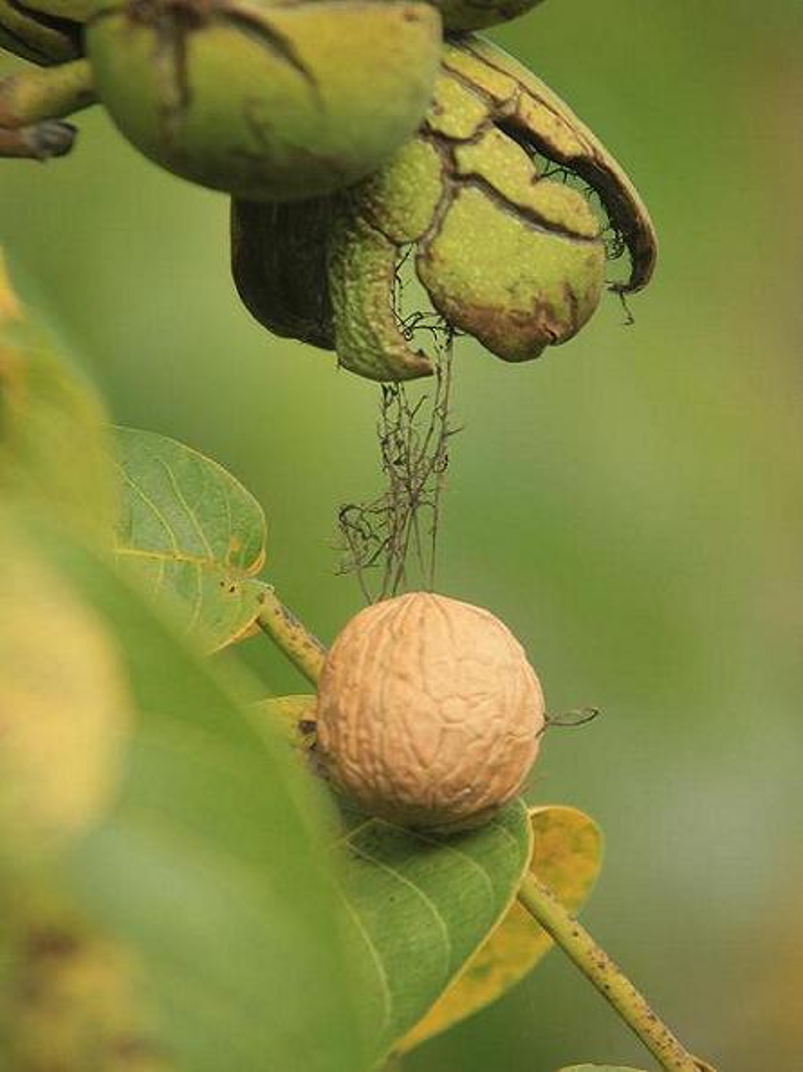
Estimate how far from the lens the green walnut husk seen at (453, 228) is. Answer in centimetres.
roughly 44.8 cm
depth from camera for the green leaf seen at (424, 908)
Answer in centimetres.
roughly 49.3 cm
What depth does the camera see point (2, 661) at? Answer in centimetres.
roughly 36.1 cm
